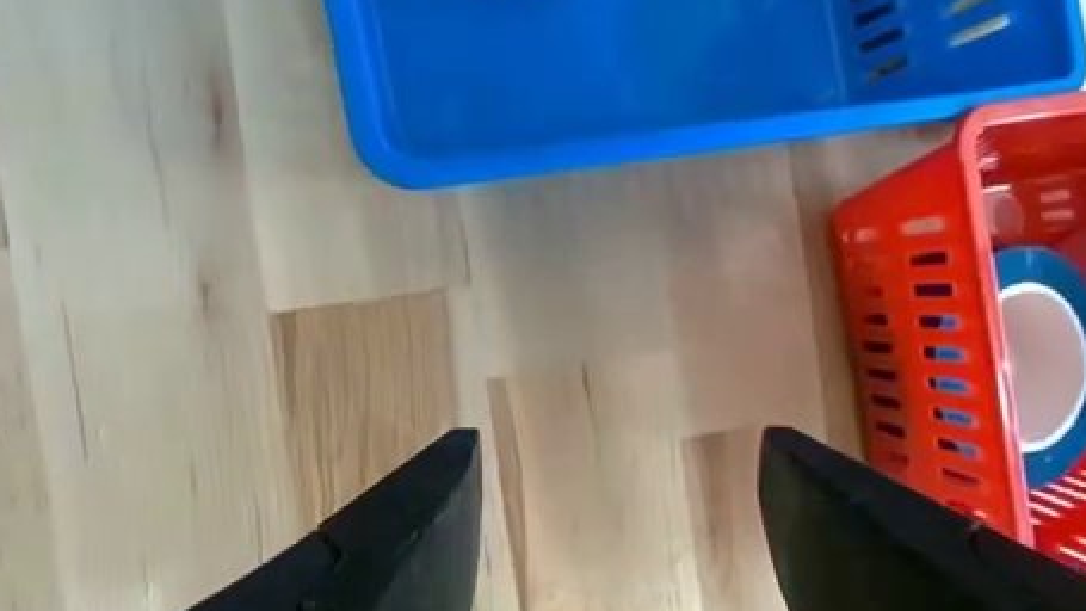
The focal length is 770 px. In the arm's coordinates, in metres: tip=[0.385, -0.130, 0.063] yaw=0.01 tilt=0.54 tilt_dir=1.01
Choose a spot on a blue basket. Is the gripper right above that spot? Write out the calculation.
Blue basket: at (688, 39)
Going straight down, the gripper lands at: (509, 432)
Error right in the picture ≈ 0.043 m
Error up in the picture ≈ 0.096 m
Picture right, in the arm's axes = (cos(yaw), sin(yaw)) = (cos(0.01), sin(0.01)) = (1.000, 0.010)
Picture up, in the arm's axes = (-sin(yaw), cos(yaw)) = (-0.010, 1.000)
Move = error right · picture right + error up · picture up = 0.043 · (1.000, 0.010) + 0.096 · (-0.010, 1.000) = (0.042, 0.096) m
Target = tip + move = (0.385, -0.130) + (0.042, 0.096) = (0.427, -0.034) m
Length of the move = √(0.042² + 0.096²) = 0.105 m
Lined up (within 0.02 m)? 0.105 ≥ 0.02, so no
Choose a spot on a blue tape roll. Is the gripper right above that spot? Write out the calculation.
Blue tape roll: at (1044, 361)
Going straight down, the gripper lands at: (509, 432)
Error right in the picture ≈ 0.130 m
Error up in the picture ≈ 0.017 m
Picture right, in the arm's axes = (cos(yaw), sin(yaw)) = (cos(0.01), sin(0.01)) = (1.000, 0.010)
Picture up, in the arm's axes = (-sin(yaw), cos(yaw)) = (-0.010, 1.000)
Move = error right · picture right + error up · picture up = 0.130 · (1.000, 0.010) + 0.017 · (-0.010, 1.000) = (0.130, 0.018) m
Target = tip + move = (0.385, -0.130) + (0.130, 0.018) = (0.515, -0.112) m
Length of the move = √(0.130² + 0.018²) = 0.131 m
Lined up (within 0.02 m)? 0.131 ≥ 0.02, so no
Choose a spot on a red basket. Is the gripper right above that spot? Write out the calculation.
Red basket: at (927, 304)
Going straight down, the gripper lands at: (509, 432)
Error right in the picture ≈ 0.085 m
Error up in the picture ≈ 0.028 m
Picture right, in the arm's axes = (cos(yaw), sin(yaw)) = (cos(0.01), sin(0.01)) = (1.000, 0.010)
Picture up, in the arm's axes = (-sin(yaw), cos(yaw)) = (-0.010, 1.000)
Move = error right · picture right + error up · picture up = 0.085 · (1.000, 0.010) + 0.028 · (-0.010, 1.000) = (0.085, 0.029) m
Target = tip + move = (0.385, -0.130) + (0.085, 0.029) = (0.470, -0.101) m
Length of the move = √(0.085² + 0.029²) = 0.090 m
Lined up (within 0.02 m)? 0.090 ≥ 0.02, so no
